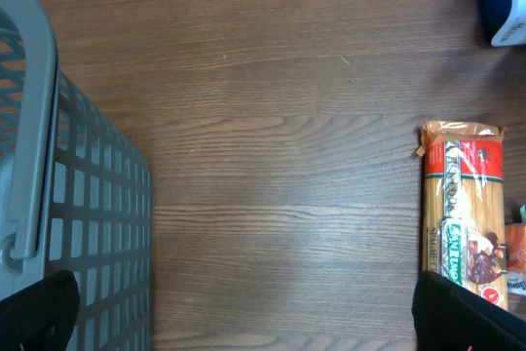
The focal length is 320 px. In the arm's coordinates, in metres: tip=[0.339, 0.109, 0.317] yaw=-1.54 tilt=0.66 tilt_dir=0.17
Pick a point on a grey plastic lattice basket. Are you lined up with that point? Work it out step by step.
Grey plastic lattice basket: at (39, 178)
Going straight down, the gripper lands at: (266, 252)
Offset right in the picture ≈ -0.107 m
Offset up in the picture ≈ 0.044 m
Picture right, in the arm's axes = (cos(yaw), sin(yaw)) = (cos(-1.54), sin(-1.54)) = (0.031, -1.000)
Picture up, in the arm's axes = (-sin(yaw), cos(yaw)) = (1.000, 0.031)
Move = offset right · picture right + offset up · picture up = -0.107 · (0.031, -1.000) + 0.044 · (1.000, 0.031) = (0.041, 0.108) m
Goal = tip + move = (0.339, 0.109) + (0.041, 0.108) = (0.380, 0.217) m
Length of the move = √(0.041² + 0.108²) = 0.116 m
Lined up (within 0.02 m)? 0.116 ≥ 0.02, so no
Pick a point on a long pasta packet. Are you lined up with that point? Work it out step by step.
Long pasta packet: at (464, 240)
Going straight down, the gripper lands at: (266, 252)
Offset right in the picture ≈ 0.226 m
Offset up in the picture ≈ 0.017 m
Picture right, in the arm's axes = (cos(yaw), sin(yaw)) = (cos(-1.54), sin(-1.54)) = (0.031, -1.000)
Picture up, in the arm's axes = (-sin(yaw), cos(yaw)) = (1.000, 0.031)
Move = offset right · picture right + offset up · picture up = 0.226 · (0.031, -1.000) + 0.017 · (1.000, 0.031) = (0.024, -0.225) m
Goal = tip + move = (0.339, 0.109) + (0.024, -0.225) = (0.363, -0.116) m
Length of the move = √(0.024² + (-0.225)²) = 0.226 m
Lined up (within 0.02 m)? 0.226 ≥ 0.02, so no
